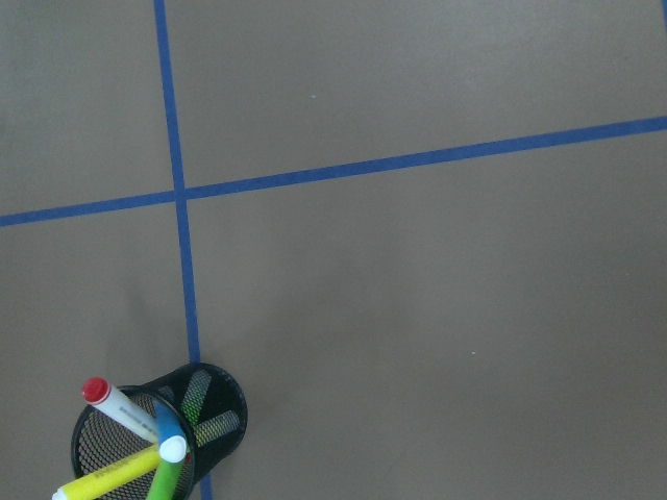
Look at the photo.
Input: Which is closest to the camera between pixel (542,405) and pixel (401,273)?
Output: Pixel (542,405).
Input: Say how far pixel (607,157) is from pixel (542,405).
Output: 0.147 metres.
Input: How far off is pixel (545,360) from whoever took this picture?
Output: 0.275 metres.
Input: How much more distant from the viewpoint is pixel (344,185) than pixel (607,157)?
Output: 0.071 metres.
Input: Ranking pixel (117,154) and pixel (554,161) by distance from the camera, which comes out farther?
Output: Pixel (117,154).
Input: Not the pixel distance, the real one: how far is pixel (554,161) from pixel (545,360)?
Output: 0.118 metres.
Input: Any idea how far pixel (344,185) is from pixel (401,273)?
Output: 0.077 metres.
